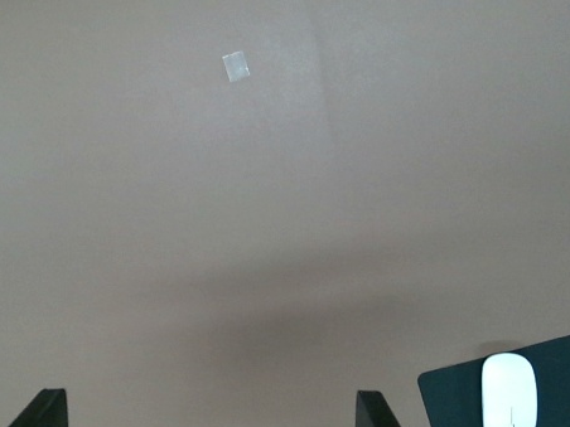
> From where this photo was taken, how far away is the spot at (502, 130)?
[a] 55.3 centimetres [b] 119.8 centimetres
[a] 55.3 centimetres
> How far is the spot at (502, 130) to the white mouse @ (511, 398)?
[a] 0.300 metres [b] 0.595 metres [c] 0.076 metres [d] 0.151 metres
[a] 0.300 metres
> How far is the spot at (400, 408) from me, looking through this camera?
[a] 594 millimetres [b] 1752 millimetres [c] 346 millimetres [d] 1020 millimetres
[a] 594 millimetres
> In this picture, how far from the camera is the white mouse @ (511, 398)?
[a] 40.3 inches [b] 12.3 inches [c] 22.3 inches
[c] 22.3 inches
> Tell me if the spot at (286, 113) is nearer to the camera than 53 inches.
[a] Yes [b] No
[a] Yes
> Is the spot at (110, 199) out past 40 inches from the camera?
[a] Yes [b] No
[b] No
